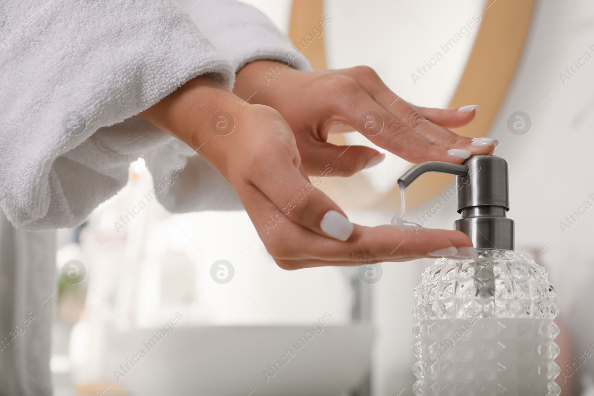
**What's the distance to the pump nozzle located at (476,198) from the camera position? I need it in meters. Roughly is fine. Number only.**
0.32

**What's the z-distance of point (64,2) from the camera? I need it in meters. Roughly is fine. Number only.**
0.31

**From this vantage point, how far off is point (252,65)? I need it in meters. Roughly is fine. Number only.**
0.41

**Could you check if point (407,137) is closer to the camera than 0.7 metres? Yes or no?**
Yes.

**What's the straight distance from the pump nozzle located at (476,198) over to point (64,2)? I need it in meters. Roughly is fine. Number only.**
0.22

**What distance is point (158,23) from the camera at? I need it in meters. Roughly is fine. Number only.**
0.30

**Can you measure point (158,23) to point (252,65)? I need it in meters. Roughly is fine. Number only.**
0.11

